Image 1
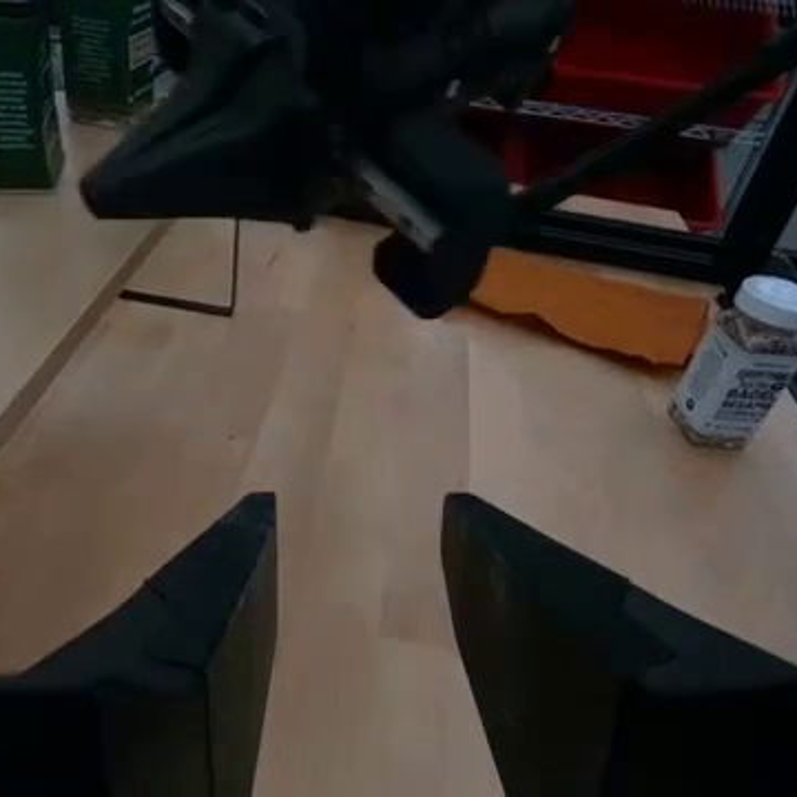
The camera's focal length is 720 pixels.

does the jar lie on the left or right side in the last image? Right
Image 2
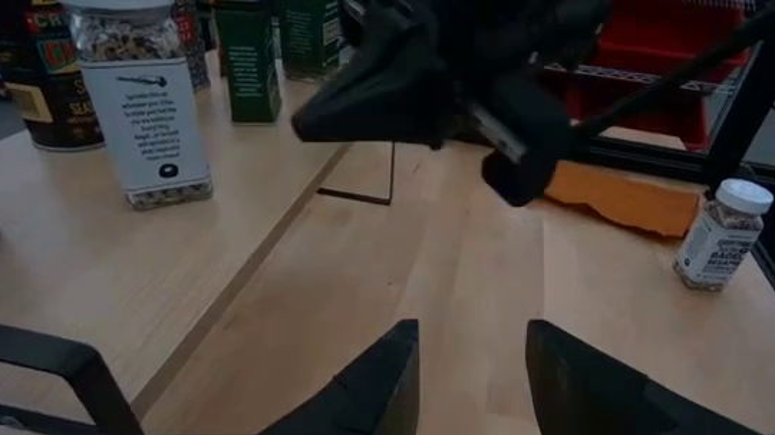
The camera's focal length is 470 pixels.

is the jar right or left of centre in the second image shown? Right
